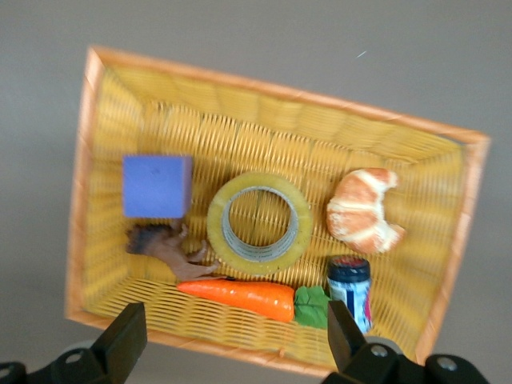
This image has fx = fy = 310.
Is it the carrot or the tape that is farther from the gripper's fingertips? The carrot.
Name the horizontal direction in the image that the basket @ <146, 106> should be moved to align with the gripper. Right.
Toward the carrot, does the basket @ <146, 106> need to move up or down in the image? Down.
